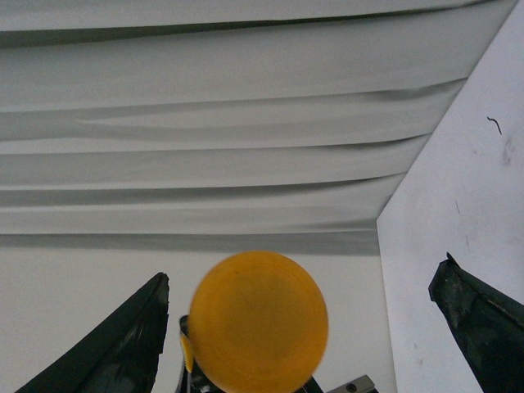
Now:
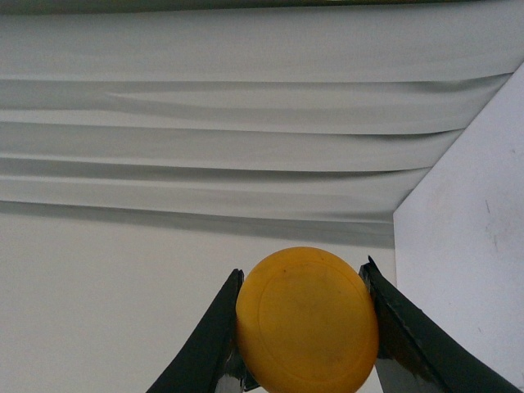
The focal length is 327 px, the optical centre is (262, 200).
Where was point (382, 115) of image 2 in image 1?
[349, 125]
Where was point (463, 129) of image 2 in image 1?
[430, 134]
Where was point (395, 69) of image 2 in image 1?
[353, 80]
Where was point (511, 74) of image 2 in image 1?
[466, 79]
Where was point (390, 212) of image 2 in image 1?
[373, 219]
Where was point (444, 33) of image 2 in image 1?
[395, 44]
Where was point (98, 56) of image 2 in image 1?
[62, 86]
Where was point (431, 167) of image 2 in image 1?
[406, 172]
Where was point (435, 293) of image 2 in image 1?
[420, 297]
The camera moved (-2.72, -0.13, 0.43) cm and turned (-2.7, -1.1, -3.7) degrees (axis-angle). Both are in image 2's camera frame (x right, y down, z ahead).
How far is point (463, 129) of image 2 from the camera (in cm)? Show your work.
In image 1: (430, 134)
Lens distortion: small
Without the rotation = (430, 134) rotated by (2.7, 1.1, 3.7) degrees = (444, 129)
Disparity in x = 444 − 463 = -19 px
Pixels from centre = 444 − 262 = 182 px
Depth = (focal length × move right − pixels from centre × move ahead) / disparity = (327 × (-2.72) − 182 × 0.43) / (-19) = (-889.44 − 78.26) / (-19) = -967.7 / (-19) = 50.9 cm
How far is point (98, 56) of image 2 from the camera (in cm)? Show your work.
In image 1: (62, 86)
Lens distortion: small
Without the rotation = (62, 86) rotated by (2.7, 1.1, 3.7) degrees = (75, 57)
Disparity in x = 75 − 98 = -23 px
Pixels from centre = 75 − 262 = -187 px
Depth = (focal length × move right − pixels from centre × move ahead) / disparity = (327 × (-2.72) − (-187) × 0.43) / (-23) = (-889.44 − (-80.41)) / (-23) = -809.03 / (-23) = 35.2 cm
